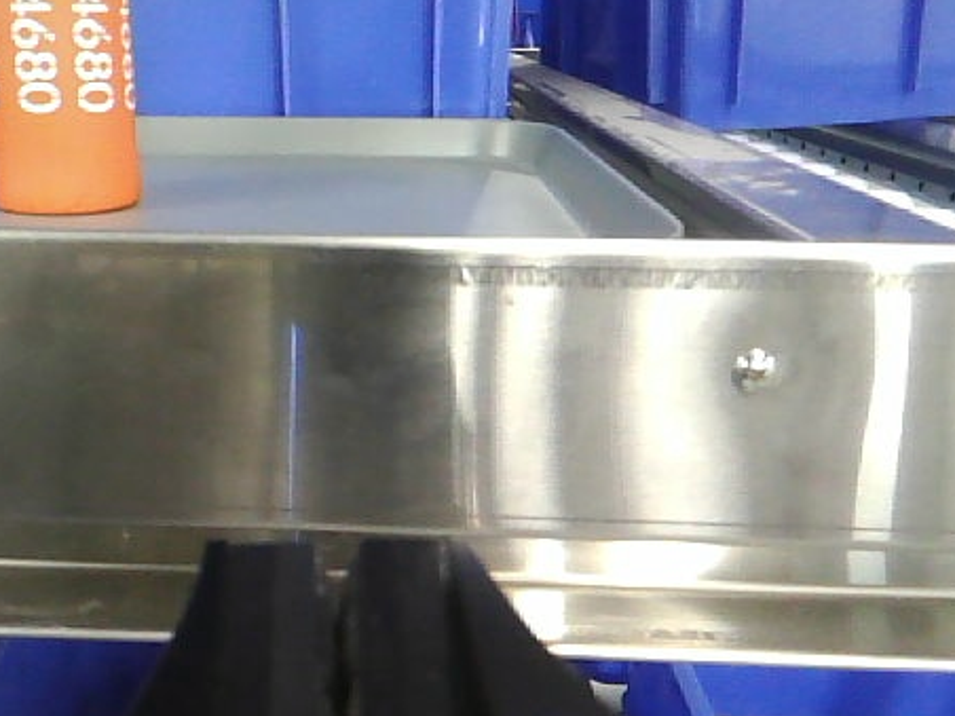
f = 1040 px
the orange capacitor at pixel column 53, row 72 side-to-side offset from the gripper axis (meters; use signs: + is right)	-0.08
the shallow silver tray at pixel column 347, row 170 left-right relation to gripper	right
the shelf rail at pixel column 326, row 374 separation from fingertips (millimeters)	89
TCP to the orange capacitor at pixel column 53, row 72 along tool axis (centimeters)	21
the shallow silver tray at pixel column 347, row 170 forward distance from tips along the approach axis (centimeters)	31
